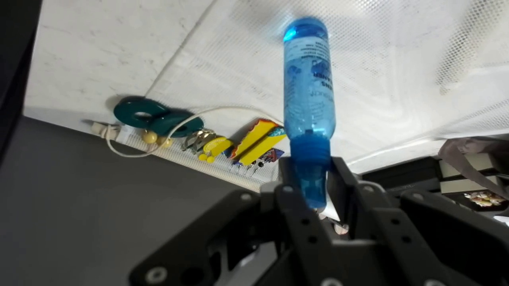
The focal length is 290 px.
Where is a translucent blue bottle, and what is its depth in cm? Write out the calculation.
Location: (310, 113)
Edge pixels: (284, 113), (335, 112)
Size in the image = sqrt((335 - 284)^2 + (113 - 112)^2) = 51 px
True size ≈ 3.0 cm
Distance = focal length * true size / size in the image = 290 * 3.0 / 51 = 17.1 cm
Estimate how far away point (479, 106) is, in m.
0.288
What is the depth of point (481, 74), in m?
0.245
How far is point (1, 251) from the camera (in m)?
0.300
